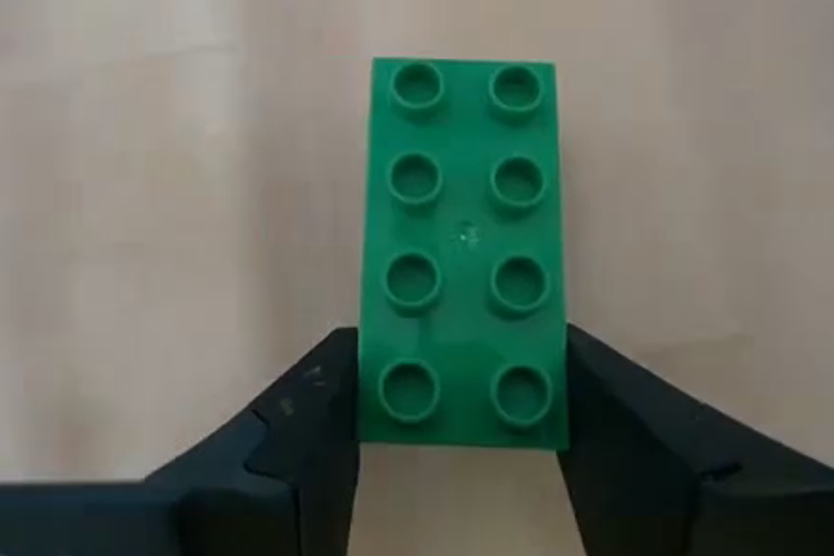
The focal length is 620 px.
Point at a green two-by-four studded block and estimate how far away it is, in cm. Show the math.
Location: (465, 250)
Opposite edges: (463, 59), (463, 444)
Span in pixels = 444 − 59 = 385 px
Physical span ≈ 5.9 cm
Distance from the camera = focal length × physical span / span in pixels = 620 × 5.9 / 385 = 9.5 cm
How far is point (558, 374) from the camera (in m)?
0.09
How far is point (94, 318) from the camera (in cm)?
12.6
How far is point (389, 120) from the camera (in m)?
0.10
